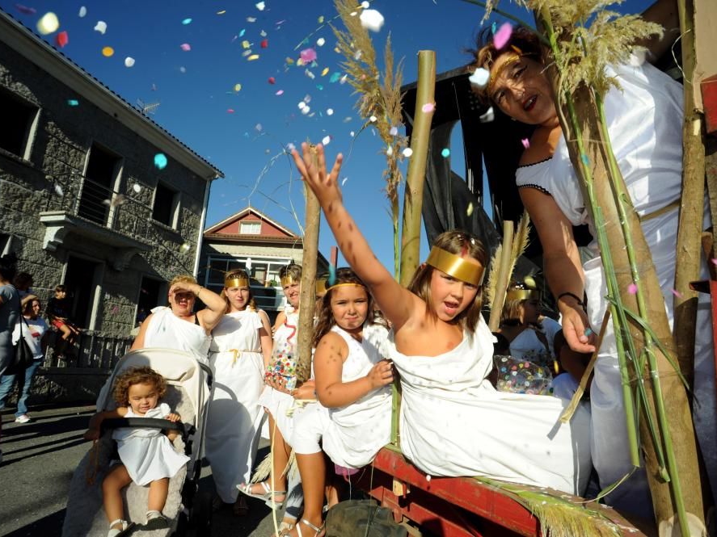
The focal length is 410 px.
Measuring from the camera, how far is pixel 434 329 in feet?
5.67

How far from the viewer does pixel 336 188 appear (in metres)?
1.39

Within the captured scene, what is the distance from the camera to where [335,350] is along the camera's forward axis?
2296 millimetres

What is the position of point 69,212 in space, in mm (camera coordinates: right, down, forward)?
(-6549, -1264, 9553)

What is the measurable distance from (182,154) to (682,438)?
1476cm

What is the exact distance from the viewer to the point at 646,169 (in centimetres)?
134

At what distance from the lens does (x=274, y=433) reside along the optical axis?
3.35m

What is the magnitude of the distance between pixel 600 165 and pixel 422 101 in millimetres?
1223

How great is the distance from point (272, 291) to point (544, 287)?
47.9 ft

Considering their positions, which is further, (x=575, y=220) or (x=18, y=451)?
(x=18, y=451)

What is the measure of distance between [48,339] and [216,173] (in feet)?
26.2

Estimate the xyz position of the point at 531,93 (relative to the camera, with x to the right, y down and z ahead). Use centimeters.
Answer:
(76, -77, 179)

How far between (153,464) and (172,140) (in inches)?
489

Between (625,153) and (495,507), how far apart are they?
1252 mm

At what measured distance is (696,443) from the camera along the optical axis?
1.10m

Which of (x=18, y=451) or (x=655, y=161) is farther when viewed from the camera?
(x=18, y=451)

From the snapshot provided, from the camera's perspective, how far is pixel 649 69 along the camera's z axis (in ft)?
5.02

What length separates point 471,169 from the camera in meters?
4.78

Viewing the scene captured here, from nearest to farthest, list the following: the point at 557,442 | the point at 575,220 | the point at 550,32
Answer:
the point at 550,32 < the point at 557,442 < the point at 575,220

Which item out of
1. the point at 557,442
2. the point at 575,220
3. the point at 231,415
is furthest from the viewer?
the point at 231,415

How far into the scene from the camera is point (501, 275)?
4.88 m

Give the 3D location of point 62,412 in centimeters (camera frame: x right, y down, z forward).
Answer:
(-556, 271, 793)

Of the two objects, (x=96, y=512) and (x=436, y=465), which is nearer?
(x=436, y=465)
